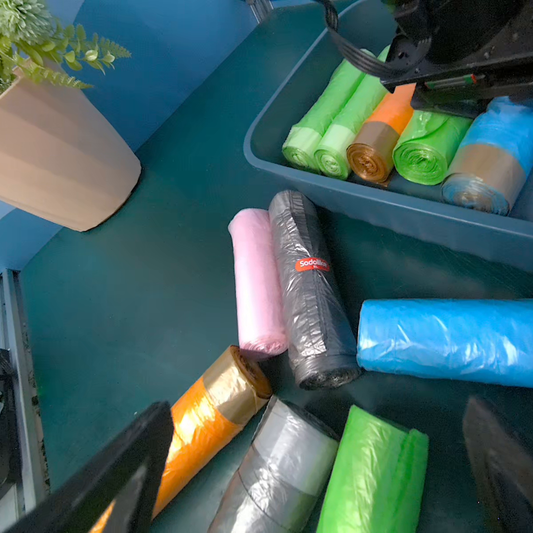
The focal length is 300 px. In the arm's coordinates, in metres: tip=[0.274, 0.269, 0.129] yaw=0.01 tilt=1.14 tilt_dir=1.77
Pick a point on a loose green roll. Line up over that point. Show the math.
Loose green roll: pixel (373, 470)
Spot straight below the gripper: (373, 453)
Gap right in the image ≈ -0.001 m
Gap up in the image ≈ -0.007 m
Image right, in the arm's axes = (cos(yaw), sin(yaw)) = (cos(0.01), sin(0.01)) = (1.000, 0.010)
Image up, in the arm's axes = (-sin(yaw), cos(yaw)) = (-0.010, 1.000)
Move = gap right · image right + gap up · image up = -0.001 · (1.000, 0.010) + (-0.007) · (-0.010, 1.000) = (-0.001, -0.007) m
Goal = tip + move = (0.274, 0.269) + (-0.001, -0.007) = (0.273, 0.262) m
Distance to move = √((-0.001)² + (-0.007)²) = 0.007 m
Lined up already (within 0.02 m)? 0.007 < 0.02, so yes
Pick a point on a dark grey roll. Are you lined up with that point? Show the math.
Dark grey roll: pixel (310, 286)
Spot straight below the gripper: (373, 453)
Gap right in the image ≈ -0.032 m
Gap up in the image ≈ 0.096 m
Image right, in the arm's axes = (cos(yaw), sin(yaw)) = (cos(0.01), sin(0.01)) = (1.000, 0.010)
Image up, in the arm's axes = (-sin(yaw), cos(yaw)) = (-0.010, 1.000)
Move = gap right · image right + gap up · image up = -0.032 · (1.000, 0.010) + 0.096 · (-0.010, 1.000) = (-0.033, 0.096) m
Goal = tip + move = (0.274, 0.269) + (-0.033, 0.096) = (0.241, 0.365) m
Distance to move = √((-0.033)² + 0.096²) = 0.102 m
Lined up (within 0.02 m)? 0.102 ≥ 0.02, so no
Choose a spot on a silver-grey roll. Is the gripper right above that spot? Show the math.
Silver-grey roll: pixel (280, 466)
Spot straight below the gripper: (373, 453)
Gap right in the image ≈ -0.053 m
Gap up in the image ≈ -0.004 m
Image right, in the arm's axes = (cos(yaw), sin(yaw)) = (cos(0.01), sin(0.01)) = (1.000, 0.010)
Image up, in the arm's axes = (-sin(yaw), cos(yaw)) = (-0.010, 1.000)
Move = gap right · image right + gap up · image up = -0.053 · (1.000, 0.010) + (-0.004) · (-0.010, 1.000) = (-0.053, -0.005) m
Goal = tip + move = (0.274, 0.269) + (-0.053, -0.005) = (0.221, 0.264) m
Distance to move = √((-0.053)² + (-0.005)²) = 0.053 m
Lined up (within 0.02 m)? 0.053 ≥ 0.02, so no
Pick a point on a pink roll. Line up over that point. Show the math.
Pink roll: pixel (257, 282)
Spot straight below the gripper: (373, 453)
Gap right in the image ≈ -0.082 m
Gap up in the image ≈ 0.116 m
Image right, in the arm's axes = (cos(yaw), sin(yaw)) = (cos(0.01), sin(0.01)) = (1.000, 0.010)
Image up, in the arm's axes = (-sin(yaw), cos(yaw)) = (-0.010, 1.000)
Move = gap right · image right + gap up · image up = -0.082 · (1.000, 0.010) + 0.116 · (-0.010, 1.000) = (-0.083, 0.115) m
Goal = tip + move = (0.274, 0.269) + (-0.083, 0.115) = (0.191, 0.384) m
Distance to move = √((-0.083)² + 0.115²) = 0.142 m
Lined up already (within 0.02 m)? 0.142 ≥ 0.02, so no
